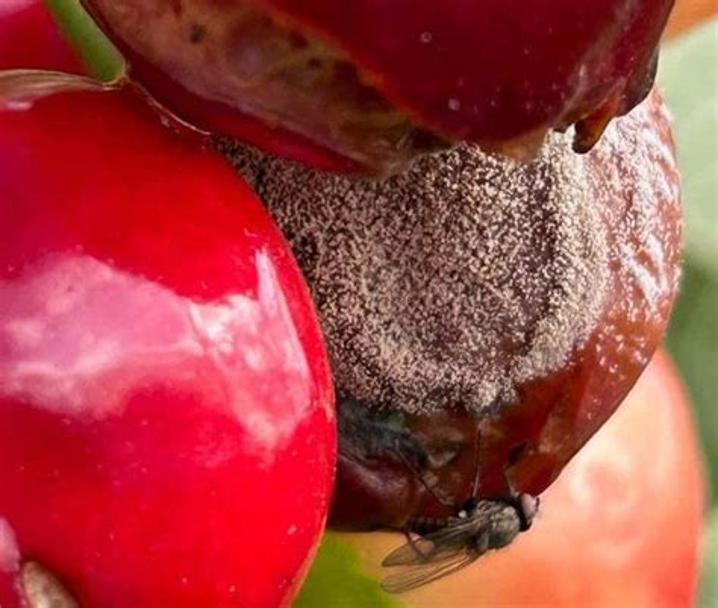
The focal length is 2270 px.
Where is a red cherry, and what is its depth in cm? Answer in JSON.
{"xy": [594, 522], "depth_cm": 11.0}
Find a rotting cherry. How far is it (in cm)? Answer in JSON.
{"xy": [480, 308], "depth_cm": 7.8}
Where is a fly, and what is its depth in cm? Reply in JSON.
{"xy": [459, 540], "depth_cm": 8.6}
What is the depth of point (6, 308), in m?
0.063
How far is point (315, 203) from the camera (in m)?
0.076
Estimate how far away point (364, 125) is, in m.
0.064
